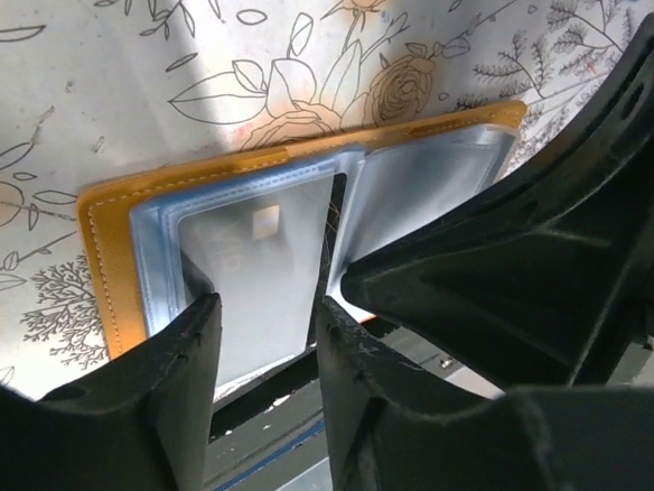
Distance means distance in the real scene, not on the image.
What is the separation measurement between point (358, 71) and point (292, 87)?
2.1cm

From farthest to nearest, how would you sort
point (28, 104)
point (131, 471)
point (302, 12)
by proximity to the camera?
point (302, 12) → point (28, 104) → point (131, 471)

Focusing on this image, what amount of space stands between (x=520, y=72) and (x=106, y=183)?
0.482 feet

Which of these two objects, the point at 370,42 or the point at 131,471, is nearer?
the point at 131,471

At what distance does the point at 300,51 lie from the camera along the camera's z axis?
120 mm

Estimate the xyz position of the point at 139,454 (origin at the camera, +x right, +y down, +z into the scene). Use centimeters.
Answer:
(-2.5, 2.8, 6.2)

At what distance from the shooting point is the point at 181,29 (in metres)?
0.099

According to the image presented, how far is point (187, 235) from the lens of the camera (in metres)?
0.132

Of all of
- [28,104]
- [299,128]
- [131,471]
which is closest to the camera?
[131,471]

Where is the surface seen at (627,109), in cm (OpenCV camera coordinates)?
(6.2, -2.8, 10.7)

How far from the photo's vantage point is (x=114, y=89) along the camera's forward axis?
3.89 inches

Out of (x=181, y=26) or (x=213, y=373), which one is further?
(x=213, y=373)

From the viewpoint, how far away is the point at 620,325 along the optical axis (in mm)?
121

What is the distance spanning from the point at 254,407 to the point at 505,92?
0.180 metres

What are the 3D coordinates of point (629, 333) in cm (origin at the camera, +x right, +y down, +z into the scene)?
(6.6, 1.9, 11.4)

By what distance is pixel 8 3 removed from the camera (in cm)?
7.8

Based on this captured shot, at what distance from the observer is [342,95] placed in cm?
13.7

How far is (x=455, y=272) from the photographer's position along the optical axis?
15.2 centimetres

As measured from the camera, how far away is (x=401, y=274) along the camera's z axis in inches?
6.36

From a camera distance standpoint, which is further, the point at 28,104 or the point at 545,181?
the point at 545,181

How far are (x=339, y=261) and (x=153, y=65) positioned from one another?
0.328 ft

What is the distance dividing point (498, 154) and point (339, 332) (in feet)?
0.386

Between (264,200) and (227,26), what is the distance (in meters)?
0.051
